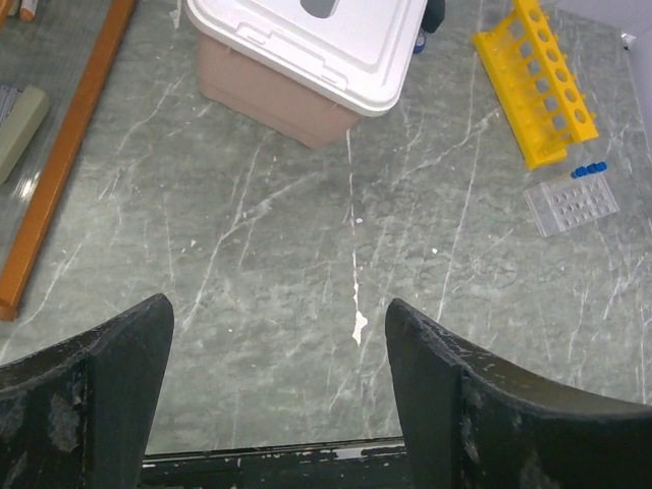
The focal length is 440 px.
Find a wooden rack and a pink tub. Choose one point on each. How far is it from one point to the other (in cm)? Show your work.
Wooden rack: pixel (69, 143), depth ~ 44.0 cm
Pink tub: pixel (273, 97), depth ~ 45.7 cm
Gap in the image plane ~ 21.1 cm
Depth gap = 45.7 - 44.0 = 1.7 cm
Total distance = sqrt(gap in the image plane**2 + depth gap**2) = sqrt(21.1**2 + 1.7**2) = 21.2 cm
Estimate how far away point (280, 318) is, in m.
0.488
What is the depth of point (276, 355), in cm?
47.6
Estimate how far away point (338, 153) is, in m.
0.566
